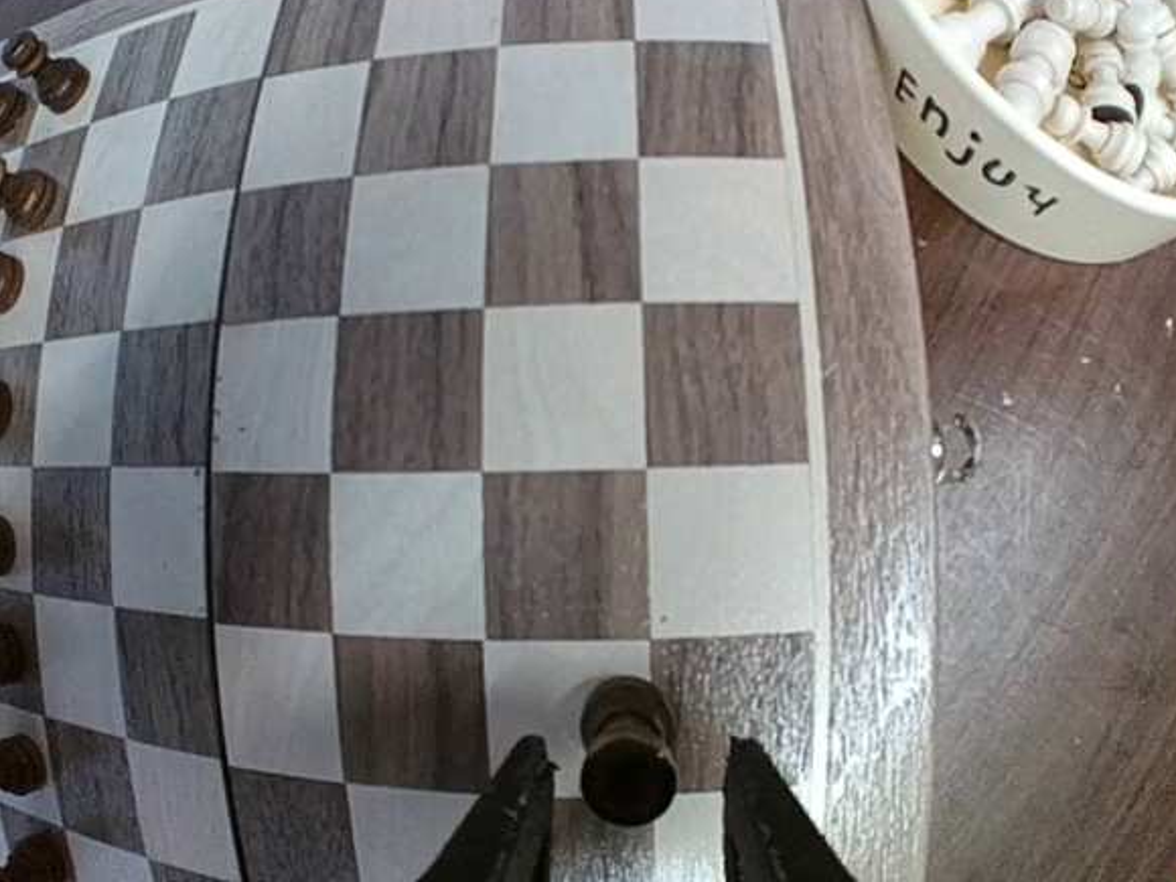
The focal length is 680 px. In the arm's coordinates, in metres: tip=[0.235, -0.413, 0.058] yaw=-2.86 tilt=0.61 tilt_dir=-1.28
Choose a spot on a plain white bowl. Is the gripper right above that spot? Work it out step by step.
Plain white bowl: pixel (1000, 167)
Going straight down, the gripper lands at: (641, 768)
Offset right in the image ~ 0.080 m
Offset up in the image ~ 0.113 m
Image right, in the arm's axes = (cos(yaw), sin(yaw)) = (cos(-2.86), sin(-2.86)) = (-0.961, -0.278)
Image up, in the arm's axes = (-sin(yaw), cos(yaw)) = (0.278, -0.961)
Move = offset right * image right + offset up * image up = 0.080 * (-0.961, -0.278) + 0.113 * (0.278, -0.961) = (-0.045, -0.131) m
New position = tip + move = (0.235, -0.413) + (-0.045, -0.131) = (0.190, -0.544) m
Length of the move = sqrt((-0.045)**2 + (-0.131)**2) = 0.139 m
Lined up (within 0.02 m)? 0.139 >= 0.02, so no
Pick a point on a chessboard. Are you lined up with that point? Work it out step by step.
Chessboard: pixel (459, 363)
Going straight down, the gripper lands at: (641, 768)
Offset right in the image ~ -0.034 m
Offset up in the image ~ 0.067 m
Image right, in the arm's axes = (cos(yaw), sin(yaw)) = (cos(-2.86), sin(-2.86)) = (-0.961, -0.278)
Image up, in the arm's axes = (-sin(yaw), cos(yaw)) = (0.278, -0.961)
Move = offset right * image right + offset up * image up = -0.034 * (-0.961, -0.278) + 0.067 * (0.278, -0.961) = (0.051, -0.055) m
New position = tip + move = (0.235, -0.413) + (0.051, -0.055) = (0.286, -0.468) m
Length of the move = sqrt(0.051**2 + (-0.055)**2) = 0.075 m
Lined up (within 0.02 m)? 0.075 >= 0.02, so no
